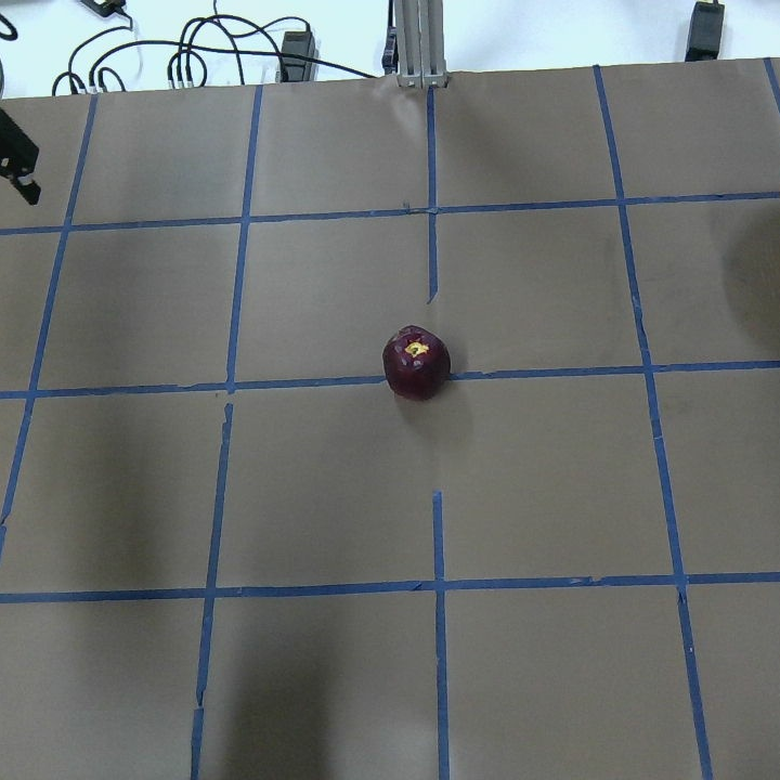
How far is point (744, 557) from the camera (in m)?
0.777
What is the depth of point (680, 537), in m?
0.795
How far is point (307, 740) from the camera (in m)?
0.737
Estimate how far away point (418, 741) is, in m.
0.723
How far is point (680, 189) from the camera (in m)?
0.978
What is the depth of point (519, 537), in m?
0.801
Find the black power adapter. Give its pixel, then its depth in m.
(705, 24), 1.172 m
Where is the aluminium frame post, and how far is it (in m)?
(419, 24), 0.973 m
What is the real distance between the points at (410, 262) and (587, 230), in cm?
22.8
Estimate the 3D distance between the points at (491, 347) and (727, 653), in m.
0.408
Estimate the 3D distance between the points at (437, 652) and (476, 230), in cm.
51.2
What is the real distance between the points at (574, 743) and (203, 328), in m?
0.621
